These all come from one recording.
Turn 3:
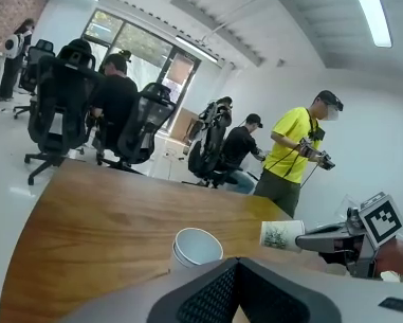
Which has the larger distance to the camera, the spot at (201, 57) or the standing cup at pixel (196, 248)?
the spot at (201, 57)
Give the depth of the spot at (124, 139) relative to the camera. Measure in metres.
1.46 metres
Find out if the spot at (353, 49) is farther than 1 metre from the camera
yes
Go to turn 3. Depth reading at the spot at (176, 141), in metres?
4.84 metres
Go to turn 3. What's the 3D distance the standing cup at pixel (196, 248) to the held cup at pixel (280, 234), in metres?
0.17 metres
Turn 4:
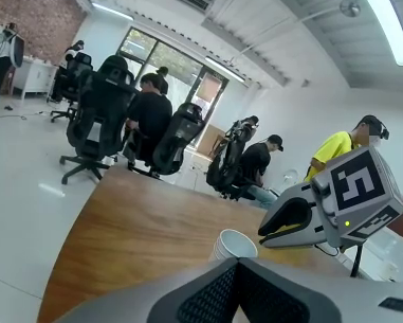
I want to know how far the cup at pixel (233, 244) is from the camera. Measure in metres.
0.29 metres
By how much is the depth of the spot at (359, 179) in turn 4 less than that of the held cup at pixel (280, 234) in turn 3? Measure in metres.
0.16 metres
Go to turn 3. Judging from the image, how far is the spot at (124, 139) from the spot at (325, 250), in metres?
1.61 metres
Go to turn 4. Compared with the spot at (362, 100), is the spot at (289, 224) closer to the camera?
yes
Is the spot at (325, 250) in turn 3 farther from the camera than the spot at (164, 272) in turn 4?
no
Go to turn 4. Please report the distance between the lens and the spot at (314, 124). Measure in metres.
2.36 metres
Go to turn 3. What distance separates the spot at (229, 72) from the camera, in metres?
4.72 metres
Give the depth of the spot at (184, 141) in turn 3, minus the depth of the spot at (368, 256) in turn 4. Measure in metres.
4.68 metres
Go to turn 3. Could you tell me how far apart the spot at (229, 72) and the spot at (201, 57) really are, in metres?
1.00 metres
